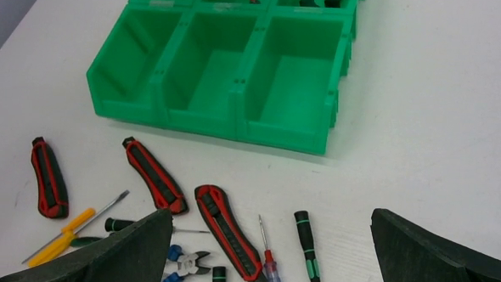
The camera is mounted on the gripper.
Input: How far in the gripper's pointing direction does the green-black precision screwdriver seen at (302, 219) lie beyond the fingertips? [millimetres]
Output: 136 millimetres in the pointing direction.
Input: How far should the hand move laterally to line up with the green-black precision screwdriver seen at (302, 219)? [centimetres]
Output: Estimate: 3.7 centimetres right.
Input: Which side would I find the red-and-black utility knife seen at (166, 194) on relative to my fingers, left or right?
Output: The answer is left.
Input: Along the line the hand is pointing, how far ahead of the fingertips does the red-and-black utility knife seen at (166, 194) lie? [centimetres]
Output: Roughly 18.7 centimetres.
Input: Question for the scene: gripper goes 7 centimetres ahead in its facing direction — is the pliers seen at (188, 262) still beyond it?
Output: Yes
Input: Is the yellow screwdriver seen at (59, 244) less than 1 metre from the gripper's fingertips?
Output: Yes
